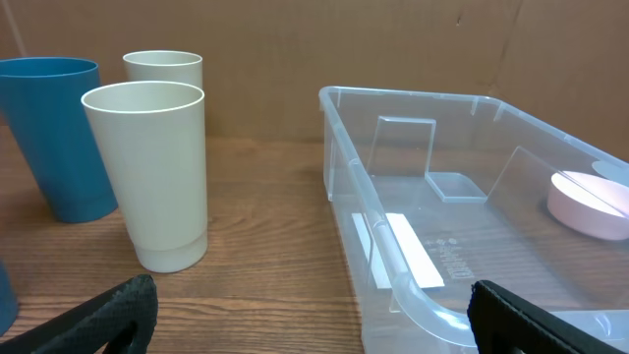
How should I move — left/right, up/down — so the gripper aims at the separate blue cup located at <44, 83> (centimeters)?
The horizontal and vertical correction to target the separate blue cup located at <44, 83> is 23.9 centimeters left and 2.5 centimeters up.
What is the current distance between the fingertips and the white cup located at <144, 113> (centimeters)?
Measured from the fingertips, the white cup located at <144, 113> is 19.2 centimeters away.
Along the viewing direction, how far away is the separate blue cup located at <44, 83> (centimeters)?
The separate blue cup located at <44, 83> appears at a camera distance of 27.8 centimeters.
